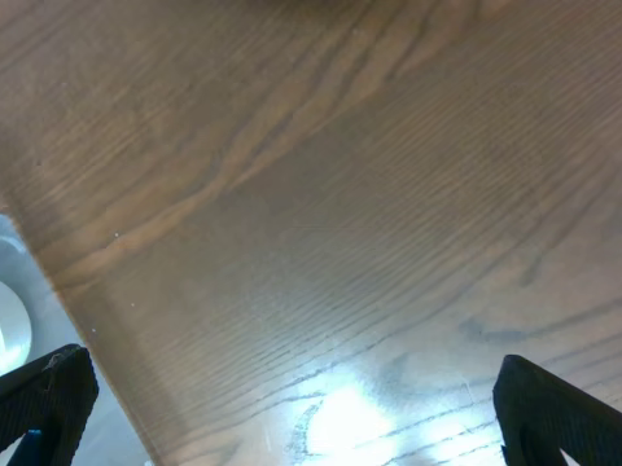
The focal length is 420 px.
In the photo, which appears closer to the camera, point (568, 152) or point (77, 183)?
point (568, 152)

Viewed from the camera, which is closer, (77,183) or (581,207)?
(581,207)

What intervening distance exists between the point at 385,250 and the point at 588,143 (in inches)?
6.16

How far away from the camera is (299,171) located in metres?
0.322

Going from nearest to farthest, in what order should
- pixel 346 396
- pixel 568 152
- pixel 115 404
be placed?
pixel 568 152 → pixel 346 396 → pixel 115 404

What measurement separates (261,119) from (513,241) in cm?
20.7

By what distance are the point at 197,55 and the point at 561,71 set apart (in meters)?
0.263

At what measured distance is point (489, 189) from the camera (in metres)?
0.308

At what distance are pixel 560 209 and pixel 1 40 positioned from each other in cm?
46.5

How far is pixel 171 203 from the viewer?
0.337 m

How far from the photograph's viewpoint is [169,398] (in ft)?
1.165

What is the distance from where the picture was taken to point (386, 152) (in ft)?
1.029

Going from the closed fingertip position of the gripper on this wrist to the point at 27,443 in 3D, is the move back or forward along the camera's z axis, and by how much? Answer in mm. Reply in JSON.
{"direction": "back", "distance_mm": 17}

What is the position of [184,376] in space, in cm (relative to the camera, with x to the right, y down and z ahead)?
(-10.7, 12.1, 35.1)

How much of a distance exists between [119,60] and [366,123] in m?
0.205

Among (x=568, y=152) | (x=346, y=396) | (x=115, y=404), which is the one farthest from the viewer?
(x=115, y=404)

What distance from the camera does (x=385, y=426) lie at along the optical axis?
0.334 meters

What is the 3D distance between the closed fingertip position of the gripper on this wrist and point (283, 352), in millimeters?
252

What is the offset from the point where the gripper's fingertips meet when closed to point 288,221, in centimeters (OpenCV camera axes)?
(-1.3, -4.3, 23.2)

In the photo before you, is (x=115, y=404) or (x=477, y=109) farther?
(x=115, y=404)

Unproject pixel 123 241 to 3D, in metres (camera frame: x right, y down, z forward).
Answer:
(-0.158, 0.007, 0.346)

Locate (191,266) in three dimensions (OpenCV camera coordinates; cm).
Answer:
(-9.8, 2.7, 34.1)

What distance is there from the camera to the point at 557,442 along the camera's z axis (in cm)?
7.6

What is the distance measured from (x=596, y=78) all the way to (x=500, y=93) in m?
0.061

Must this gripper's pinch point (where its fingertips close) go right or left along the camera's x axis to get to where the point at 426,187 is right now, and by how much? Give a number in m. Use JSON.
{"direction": "right", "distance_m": 0.090}

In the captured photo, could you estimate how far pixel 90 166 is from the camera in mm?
343

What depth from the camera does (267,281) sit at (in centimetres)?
33.4
